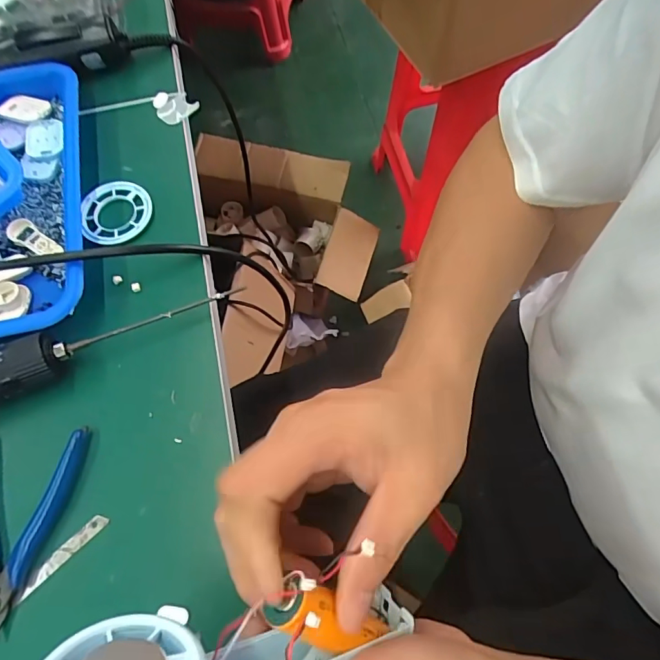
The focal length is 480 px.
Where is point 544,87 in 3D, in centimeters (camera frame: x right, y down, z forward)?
(13.8, -15.6, 30.7)

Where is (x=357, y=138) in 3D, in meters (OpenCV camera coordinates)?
(0.084, -0.591, 1.479)

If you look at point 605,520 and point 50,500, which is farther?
point 605,520

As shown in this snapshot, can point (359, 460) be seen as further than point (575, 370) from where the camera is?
No

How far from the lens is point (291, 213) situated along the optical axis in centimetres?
117.3

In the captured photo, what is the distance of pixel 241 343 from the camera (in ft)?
2.754

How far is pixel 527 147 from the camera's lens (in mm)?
323

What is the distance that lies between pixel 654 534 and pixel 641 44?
0.286m

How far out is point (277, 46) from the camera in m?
1.575

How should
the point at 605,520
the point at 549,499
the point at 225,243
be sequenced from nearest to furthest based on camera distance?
the point at 605,520, the point at 549,499, the point at 225,243

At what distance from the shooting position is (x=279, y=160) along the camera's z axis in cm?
112.1

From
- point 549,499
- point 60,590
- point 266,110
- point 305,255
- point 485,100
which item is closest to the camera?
point 60,590

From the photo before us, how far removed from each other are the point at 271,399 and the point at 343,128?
1086 millimetres

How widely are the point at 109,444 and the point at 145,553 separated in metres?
0.073

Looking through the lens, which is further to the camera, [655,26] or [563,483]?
[563,483]

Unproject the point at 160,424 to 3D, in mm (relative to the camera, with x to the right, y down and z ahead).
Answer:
(-113, 63, 321)

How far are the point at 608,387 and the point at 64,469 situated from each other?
353mm

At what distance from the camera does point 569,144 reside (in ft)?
0.973

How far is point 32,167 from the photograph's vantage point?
39.8cm

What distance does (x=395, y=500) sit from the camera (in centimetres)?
20.8

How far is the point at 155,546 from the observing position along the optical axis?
0.967 ft

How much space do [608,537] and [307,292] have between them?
0.740m

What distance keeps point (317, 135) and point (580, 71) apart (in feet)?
4.248
